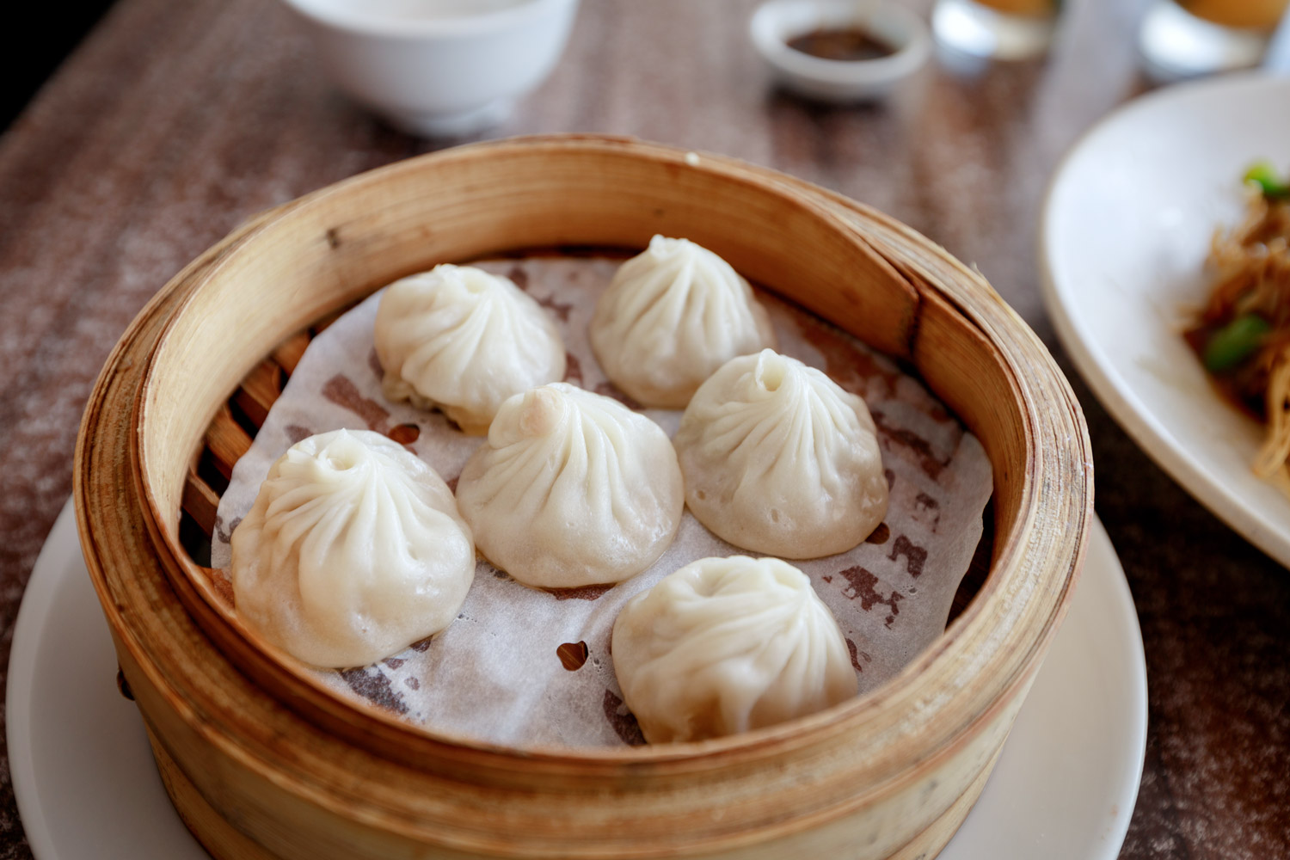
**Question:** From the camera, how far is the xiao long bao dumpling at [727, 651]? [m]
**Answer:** 0.308 meters

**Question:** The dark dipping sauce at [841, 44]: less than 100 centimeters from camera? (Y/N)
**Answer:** Y

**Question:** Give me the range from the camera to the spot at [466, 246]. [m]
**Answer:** 0.417 meters

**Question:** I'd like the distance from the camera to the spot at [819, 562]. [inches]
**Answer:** 14.0 inches

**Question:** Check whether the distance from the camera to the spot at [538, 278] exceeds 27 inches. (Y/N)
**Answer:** N

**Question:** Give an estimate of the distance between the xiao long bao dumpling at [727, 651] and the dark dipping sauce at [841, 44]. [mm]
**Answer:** 398 millimeters

